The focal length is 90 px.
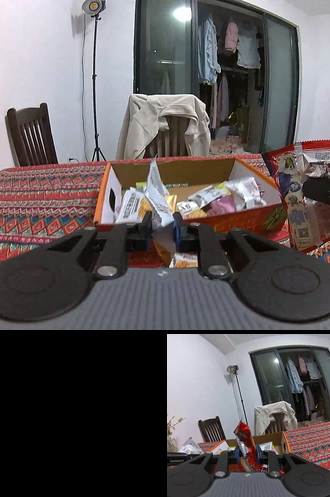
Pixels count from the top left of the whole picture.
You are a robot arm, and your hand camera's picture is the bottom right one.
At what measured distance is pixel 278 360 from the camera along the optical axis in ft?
6.01

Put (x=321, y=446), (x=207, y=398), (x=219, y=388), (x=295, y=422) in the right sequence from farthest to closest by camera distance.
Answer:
(x=219, y=388) → (x=207, y=398) → (x=295, y=422) → (x=321, y=446)

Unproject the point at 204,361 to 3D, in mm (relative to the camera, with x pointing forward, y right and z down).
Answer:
(1204, -706, -905)

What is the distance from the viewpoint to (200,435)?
925 millimetres

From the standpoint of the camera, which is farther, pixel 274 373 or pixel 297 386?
pixel 297 386

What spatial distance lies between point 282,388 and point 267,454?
2100mm

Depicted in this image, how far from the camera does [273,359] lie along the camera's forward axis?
73.78 inches

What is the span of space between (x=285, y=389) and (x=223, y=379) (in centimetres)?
133.9

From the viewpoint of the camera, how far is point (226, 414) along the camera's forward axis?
156.7 cm

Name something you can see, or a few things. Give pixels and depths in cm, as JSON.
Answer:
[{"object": "large red snack bag", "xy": [246, 438], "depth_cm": 11.3}, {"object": "box", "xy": [272, 438], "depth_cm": 44.5}]

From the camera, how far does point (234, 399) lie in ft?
6.39

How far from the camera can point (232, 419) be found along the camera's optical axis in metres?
1.69

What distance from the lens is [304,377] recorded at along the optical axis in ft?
7.97

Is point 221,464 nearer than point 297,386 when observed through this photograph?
Yes

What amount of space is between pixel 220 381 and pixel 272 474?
70.66 inches

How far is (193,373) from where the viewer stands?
0.96 meters

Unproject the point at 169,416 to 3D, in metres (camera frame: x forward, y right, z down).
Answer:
(0.593, -0.683, -0.009)

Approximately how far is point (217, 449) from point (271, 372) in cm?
204.7
